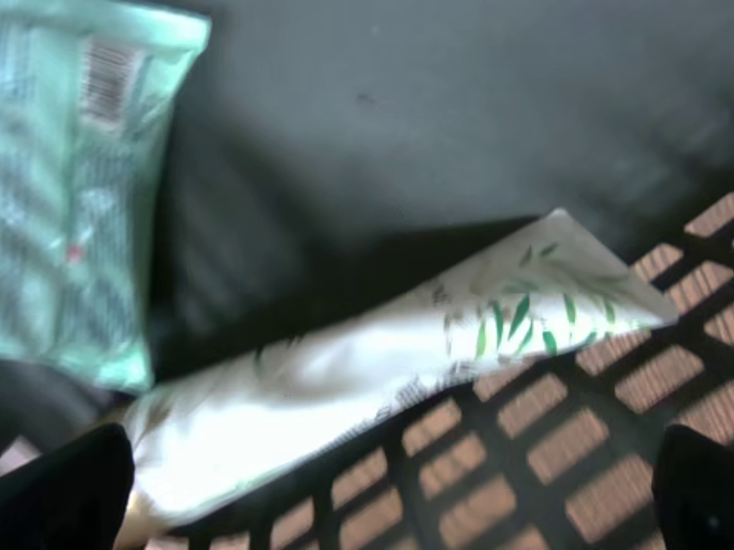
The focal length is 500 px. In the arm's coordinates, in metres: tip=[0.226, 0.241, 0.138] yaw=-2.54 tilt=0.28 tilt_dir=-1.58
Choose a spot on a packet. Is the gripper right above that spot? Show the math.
Packet: at (43, 78)
Spot straight below the gripper: (336, 295)
Error right in the picture ≈ -0.092 m
Error up in the picture ≈ 0.079 m
Picture right, in the arm's axes = (cos(yaw), sin(yaw)) = (cos(-2.54), sin(-2.54)) = (-0.824, -0.566)
Picture up, in the arm's axes = (-sin(yaw), cos(yaw)) = (0.566, -0.824)
Move = error right * picture right + error up * picture up = -0.092 * (-0.824, -0.566) + 0.079 * (0.566, -0.824) = (0.121, -0.013) m
New position = tip + move = (0.226, 0.241) + (0.121, -0.013) = (0.347, 0.228) m
Length of the move = sqrt(0.121^2 + (-0.013)^2) = 0.122 m
Lined up (within 0.02 m)? 0.122 >= 0.02, so no
